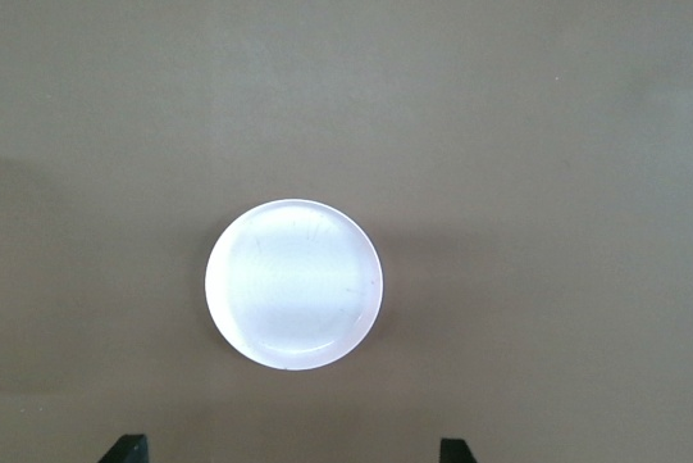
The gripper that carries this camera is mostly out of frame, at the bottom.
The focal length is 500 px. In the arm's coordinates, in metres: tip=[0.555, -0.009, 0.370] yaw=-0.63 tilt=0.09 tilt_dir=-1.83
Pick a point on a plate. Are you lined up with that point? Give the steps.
Plate: at (295, 269)
Spot straight below the gripper: (305, 256)
Gap right in the image ≈ -0.011 m
Gap up in the image ≈ -0.014 m
Image right, in the arm's axes = (cos(yaw), sin(yaw)) = (cos(-0.63), sin(-0.63)) = (0.808, -0.589)
Image up, in the arm's axes = (-sin(yaw), cos(yaw)) = (0.589, 0.808)
Move = gap right · image right + gap up · image up = -0.011 · (0.808, -0.589) + (-0.014) · (0.589, 0.808) = (-0.017, -0.005) m
New position = tip + move = (0.555, -0.009) + (-0.017, -0.005) = (0.538, -0.014) m
Distance to move = √((-0.017)² + (-0.005)²) = 0.018 m
Lined up (within 0.02 m)? 0.018 < 0.02, so yes
